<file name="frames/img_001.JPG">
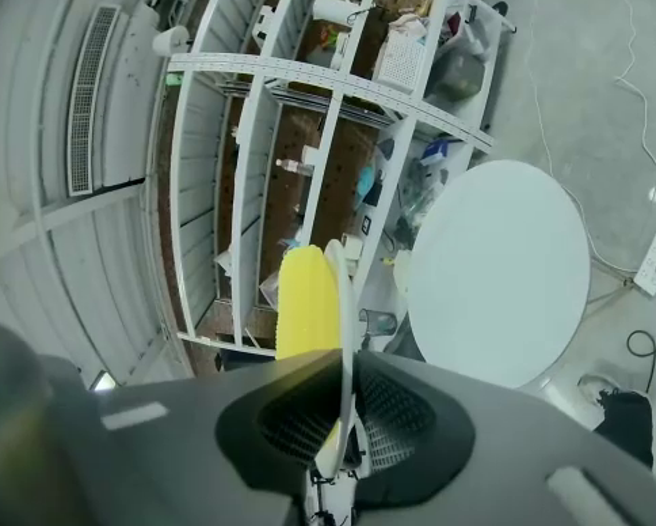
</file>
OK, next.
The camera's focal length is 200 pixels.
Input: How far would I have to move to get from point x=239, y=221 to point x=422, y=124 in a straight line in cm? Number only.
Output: 149.9
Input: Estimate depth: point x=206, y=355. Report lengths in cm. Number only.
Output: 264.4
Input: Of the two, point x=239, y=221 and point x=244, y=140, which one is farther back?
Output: point x=239, y=221
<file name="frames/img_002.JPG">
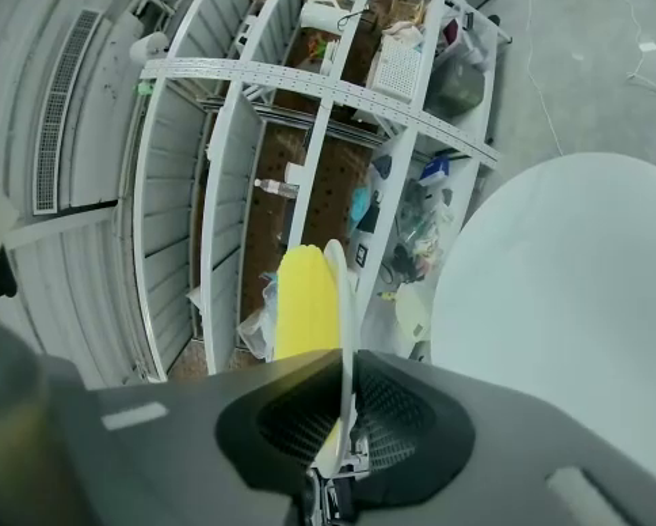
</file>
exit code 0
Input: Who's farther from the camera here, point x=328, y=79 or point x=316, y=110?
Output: point x=316, y=110
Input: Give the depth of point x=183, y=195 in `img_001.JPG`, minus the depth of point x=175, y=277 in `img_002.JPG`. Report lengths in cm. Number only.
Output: -18.5
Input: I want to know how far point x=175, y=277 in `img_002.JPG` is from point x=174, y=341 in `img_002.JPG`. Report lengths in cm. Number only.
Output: 50.9
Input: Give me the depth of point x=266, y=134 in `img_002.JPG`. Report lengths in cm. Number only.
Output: 127.2
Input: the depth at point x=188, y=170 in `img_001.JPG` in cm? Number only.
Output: 111.8
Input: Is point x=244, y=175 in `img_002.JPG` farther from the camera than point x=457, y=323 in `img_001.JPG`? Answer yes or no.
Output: yes
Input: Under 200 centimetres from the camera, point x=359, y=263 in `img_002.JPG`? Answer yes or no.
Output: yes
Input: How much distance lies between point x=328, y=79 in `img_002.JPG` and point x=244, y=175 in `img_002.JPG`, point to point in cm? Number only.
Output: 78.9
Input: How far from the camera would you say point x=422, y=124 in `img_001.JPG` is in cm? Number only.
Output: 129.5
